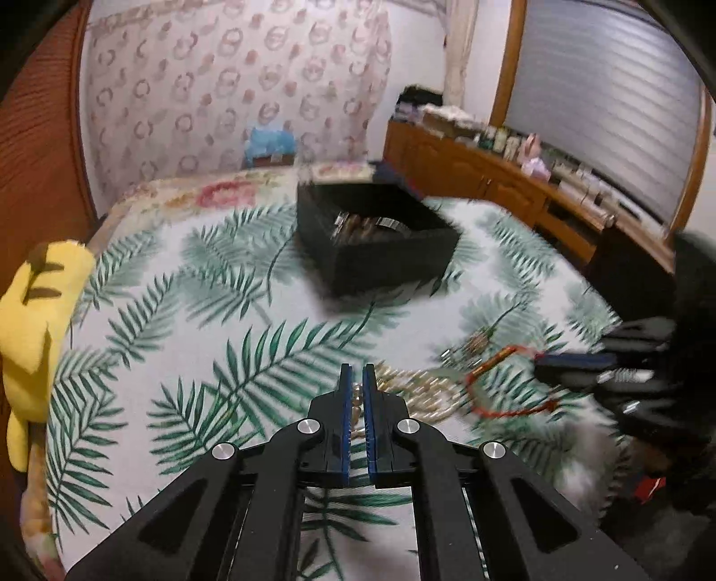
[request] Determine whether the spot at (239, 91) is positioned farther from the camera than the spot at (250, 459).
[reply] yes
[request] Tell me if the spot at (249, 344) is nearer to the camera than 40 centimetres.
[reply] yes
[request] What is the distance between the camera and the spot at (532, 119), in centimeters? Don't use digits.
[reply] one hundred twenty-seven centimetres
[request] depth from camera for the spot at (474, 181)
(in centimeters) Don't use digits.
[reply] one hundred forty-two centimetres
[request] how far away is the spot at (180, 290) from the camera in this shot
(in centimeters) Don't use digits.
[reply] twenty-two centimetres
